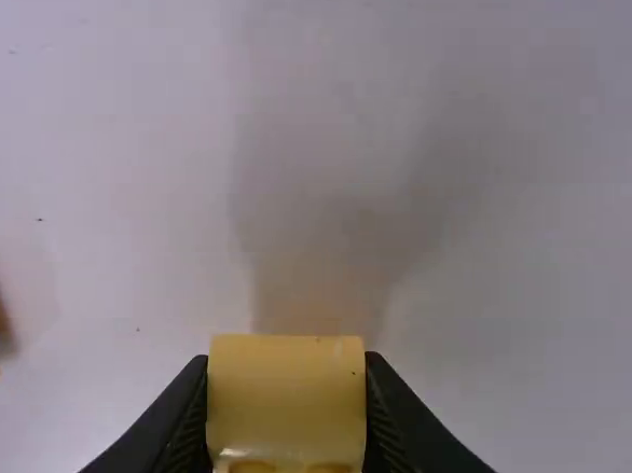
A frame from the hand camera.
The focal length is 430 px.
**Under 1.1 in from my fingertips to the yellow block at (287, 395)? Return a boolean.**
true

